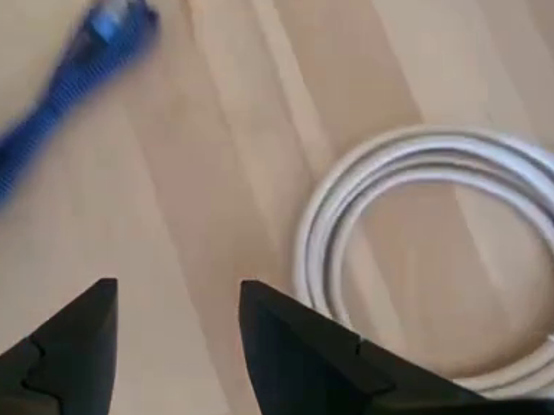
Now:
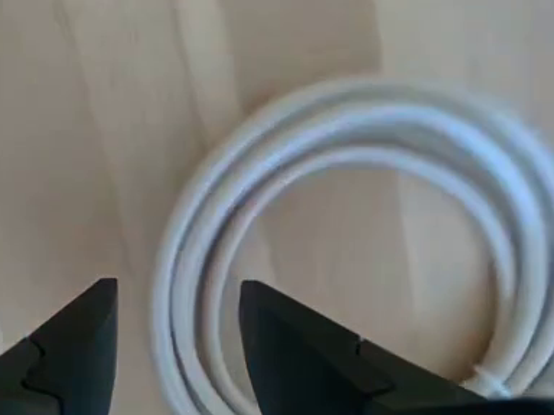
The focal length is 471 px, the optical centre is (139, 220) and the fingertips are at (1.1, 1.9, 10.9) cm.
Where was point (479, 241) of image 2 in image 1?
[528, 227]
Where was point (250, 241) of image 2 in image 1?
[354, 238]
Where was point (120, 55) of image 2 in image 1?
[257, 136]
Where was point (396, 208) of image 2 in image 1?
[457, 208]
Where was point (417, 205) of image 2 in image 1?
[472, 205]
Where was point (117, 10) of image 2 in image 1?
[254, 113]
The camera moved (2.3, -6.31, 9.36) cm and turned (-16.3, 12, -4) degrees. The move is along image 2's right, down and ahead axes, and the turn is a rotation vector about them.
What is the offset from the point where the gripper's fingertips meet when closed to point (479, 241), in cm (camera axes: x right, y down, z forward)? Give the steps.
Same point in image 1: (528, 227)
Lens distortion: small
Corrected for the turn = (528, 227) rotated by (16.3, -12, 4) degrees = (395, 119)
Disparity in y = 119 − 241 = -122 px
Pixels from centre = 119 − 220 = -101 px
Depth = (focal length × move down − pixels from centre × move ahead) ÷ disparity = (471 × (-6.31) − (-101) × 9.36) ÷ (-122) = (-2972.01 − (-945.36)) ÷ (-122) = -2026.65 ÷ (-122) = 16.6 cm
Right of the camera = (x − centre x) × depth ÷ focal length = (479 − 139) × 16.6 ÷ 471 = 12.0 cm
Down from the camera = (y − centre y) × depth ÷ focal length = (241 − 220) × 16.6 ÷ 471 = 0.7 cm
Offset = (right, down, depth) − fingertips = (12.0, 0.7, 16.6) − (1.1, 1.9, 10.9) = (10.9, -1.2, 5.7) cm
Between the fingers? no
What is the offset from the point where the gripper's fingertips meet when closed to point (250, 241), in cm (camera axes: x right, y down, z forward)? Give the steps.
Same point in image 1: (354, 238)
Lens distortion: small
Corrected for the turn = (354, 238) rotated by (16.3, -12, 4) degrees = (250, 116)
Disparity in y = 116 − 241 = -125 px
Pixels from centre = 116 − 220 = -104 px
Depth = (focal length × move down − pixels from centre × move ahead) ÷ disparity = (471 × (-6.31) − (-104) × 9.36) ÷ (-125) = (-2972.01 − (-973.44)) ÷ (-125) = -1998.57 ÷ (-125) = 16.0 cm
Right of the camera = (x − centre x) × depth ÷ focal length = (250 − 139) × 16.0 ÷ 471 = 3.8 cm
Down from the camera = (y − centre y) × depth ÷ focal length = (241 − 220) × 16.0 ÷ 471 = 0.7 cm
Offset = (right, down, depth) − fingertips = (3.8, 0.7, 16.0) − (1.1, 1.9, 10.9) = (2.7, -1.2, 5.1) cm
Between the fingers? no
